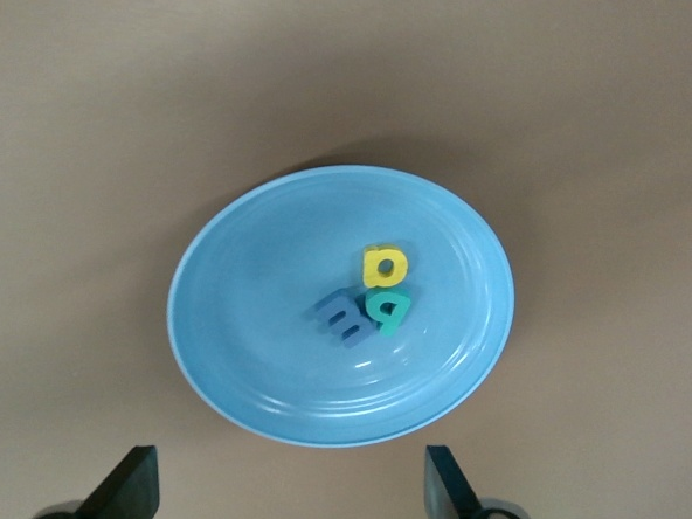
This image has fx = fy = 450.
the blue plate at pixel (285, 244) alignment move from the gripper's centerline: left: 0.9 centimeters, then up: 7.6 centimeters
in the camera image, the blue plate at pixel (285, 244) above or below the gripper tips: above
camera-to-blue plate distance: 24.8 centimeters
